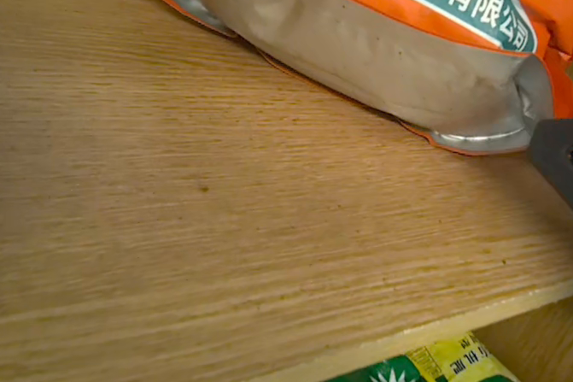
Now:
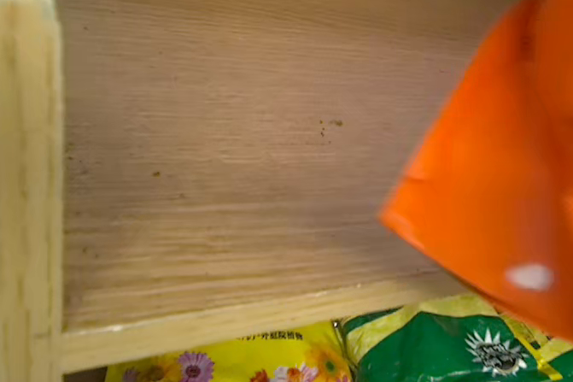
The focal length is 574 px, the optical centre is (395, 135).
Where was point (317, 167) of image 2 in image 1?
[169, 248]
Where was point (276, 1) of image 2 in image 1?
[150, 41]
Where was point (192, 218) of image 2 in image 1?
[4, 332]
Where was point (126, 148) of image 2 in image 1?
out of view
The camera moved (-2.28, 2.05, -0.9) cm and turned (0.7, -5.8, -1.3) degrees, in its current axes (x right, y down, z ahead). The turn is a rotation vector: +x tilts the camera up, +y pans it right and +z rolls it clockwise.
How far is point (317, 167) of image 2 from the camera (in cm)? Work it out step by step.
Match in image 1: (169, 248)
Lens distortion: small, but non-square pixels can throw off triangulation
Estimated depth ≈ 17.1 cm
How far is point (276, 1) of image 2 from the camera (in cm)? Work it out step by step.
Match in image 1: (150, 41)
Lens distortion: small, but non-square pixels can throw off triangulation
Estimated depth ≈ 25.7 cm
